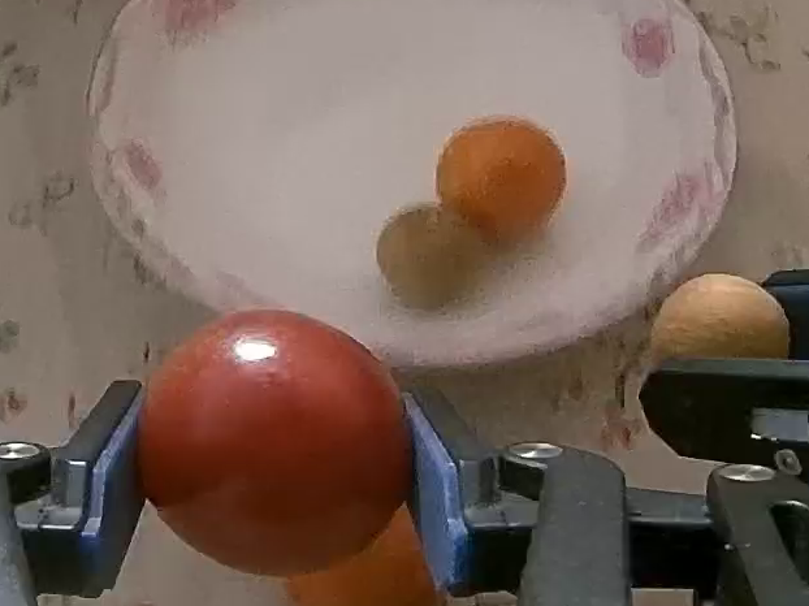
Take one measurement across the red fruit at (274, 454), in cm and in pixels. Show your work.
True size ≈ 3.7 cm
Endpoints: (274, 311), (274, 575)
Size in pixels = 575 - 311 = 264 px
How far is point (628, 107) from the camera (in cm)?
28.3
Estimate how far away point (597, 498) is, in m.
0.095
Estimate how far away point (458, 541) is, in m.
0.101
